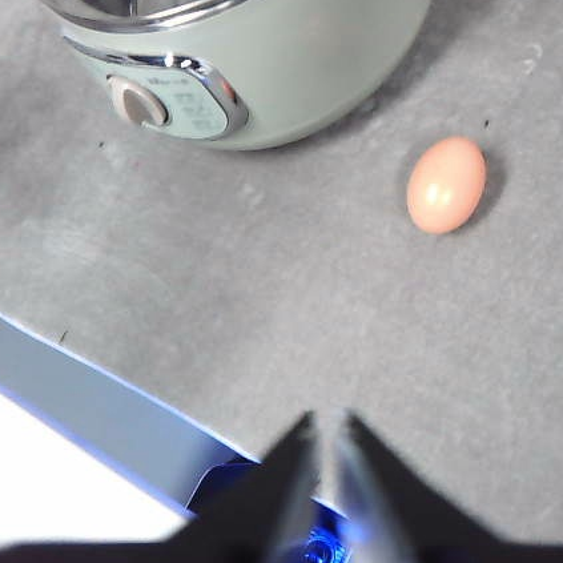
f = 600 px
From the viewpoint of someone standing in front of the camera but facing toward the lens, on which side, left or right, does the lid sit relative to the orange egg at column 447, row 177? -> right
If this photo were flipped left-to-right, would the lid appear to the left or right of the orange egg at column 447, row 177? -> right
With y measured upward from the image's bottom edge, is the y of the orange egg at column 447, row 177 greater than the y of the lid? -> no
